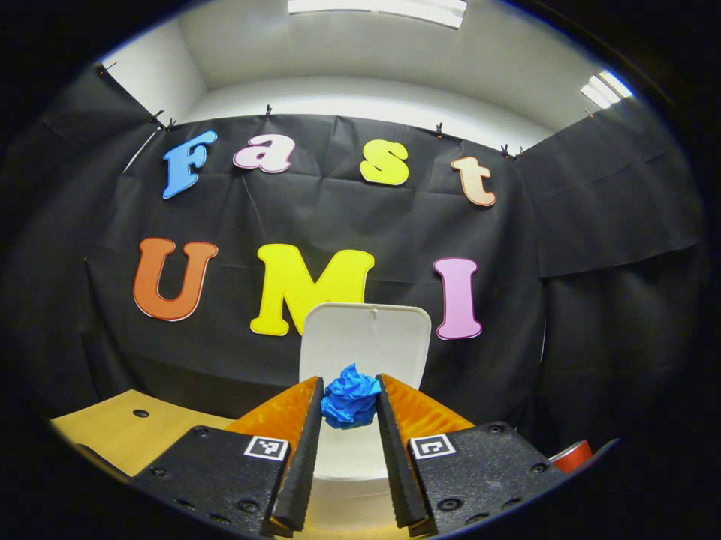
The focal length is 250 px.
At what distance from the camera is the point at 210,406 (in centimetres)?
47.1

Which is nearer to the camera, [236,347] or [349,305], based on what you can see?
[349,305]

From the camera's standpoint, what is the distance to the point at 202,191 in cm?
64.6

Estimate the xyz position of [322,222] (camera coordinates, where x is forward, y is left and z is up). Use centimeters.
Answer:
(73.3, 11.8, 17.0)

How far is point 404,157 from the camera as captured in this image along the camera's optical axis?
87.1 cm

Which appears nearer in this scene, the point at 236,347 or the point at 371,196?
the point at 236,347

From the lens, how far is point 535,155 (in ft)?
2.554

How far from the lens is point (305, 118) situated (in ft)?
2.684

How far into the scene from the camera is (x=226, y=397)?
494 mm

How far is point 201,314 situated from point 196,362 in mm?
158

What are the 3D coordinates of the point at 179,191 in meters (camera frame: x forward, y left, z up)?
(0.615, 0.619, 0.316)

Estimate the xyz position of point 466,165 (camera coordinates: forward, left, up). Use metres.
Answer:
(0.845, -0.446, 0.496)

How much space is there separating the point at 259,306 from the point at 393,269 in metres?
0.417

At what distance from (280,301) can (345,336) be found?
0.387 metres

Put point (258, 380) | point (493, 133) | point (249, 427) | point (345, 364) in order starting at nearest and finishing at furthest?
point (249, 427), point (345, 364), point (258, 380), point (493, 133)

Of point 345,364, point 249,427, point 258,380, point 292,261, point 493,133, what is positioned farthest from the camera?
point 493,133

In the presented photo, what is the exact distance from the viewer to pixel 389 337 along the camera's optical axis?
1.008 feet

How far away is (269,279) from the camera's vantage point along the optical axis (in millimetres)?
636

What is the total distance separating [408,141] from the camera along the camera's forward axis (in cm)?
89.2

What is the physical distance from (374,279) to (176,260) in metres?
0.612

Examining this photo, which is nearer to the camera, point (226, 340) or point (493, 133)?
point (226, 340)

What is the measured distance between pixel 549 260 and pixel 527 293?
0.172 meters

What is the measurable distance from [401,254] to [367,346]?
50.6cm
